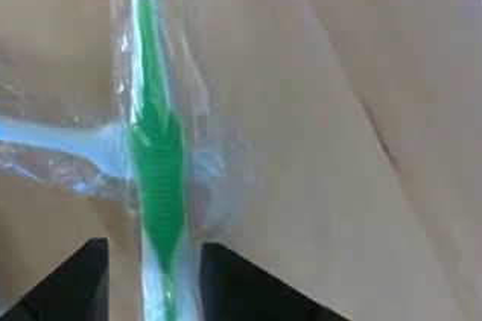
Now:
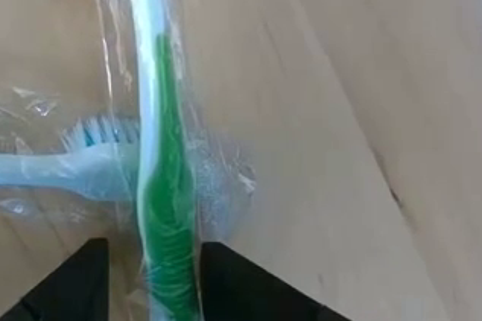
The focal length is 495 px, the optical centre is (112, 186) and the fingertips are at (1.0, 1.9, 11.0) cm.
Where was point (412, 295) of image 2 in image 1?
[408, 257]
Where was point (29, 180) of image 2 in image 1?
[61, 142]
